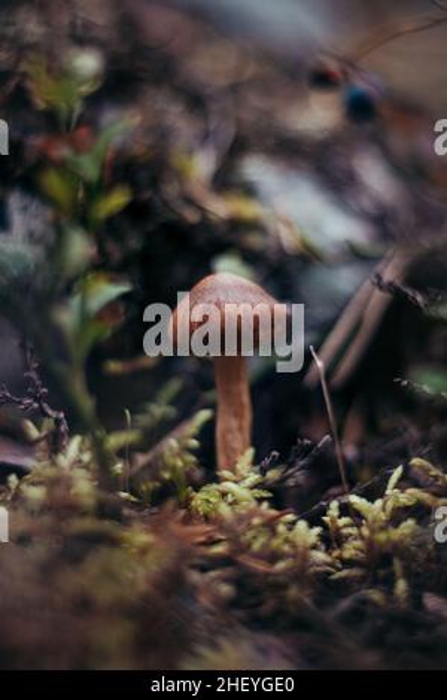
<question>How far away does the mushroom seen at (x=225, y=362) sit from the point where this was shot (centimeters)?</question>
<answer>26.9 centimeters</answer>
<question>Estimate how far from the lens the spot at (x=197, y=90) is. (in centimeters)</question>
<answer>31.9 centimeters</answer>
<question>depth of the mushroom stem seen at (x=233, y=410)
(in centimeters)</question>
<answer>27.3 centimeters</answer>
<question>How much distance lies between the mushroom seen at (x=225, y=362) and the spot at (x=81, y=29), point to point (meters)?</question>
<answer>0.116 meters</answer>
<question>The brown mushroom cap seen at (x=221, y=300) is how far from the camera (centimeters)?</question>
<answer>25.2 centimeters</answer>
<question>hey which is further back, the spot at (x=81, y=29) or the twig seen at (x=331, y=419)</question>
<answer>the spot at (x=81, y=29)</answer>
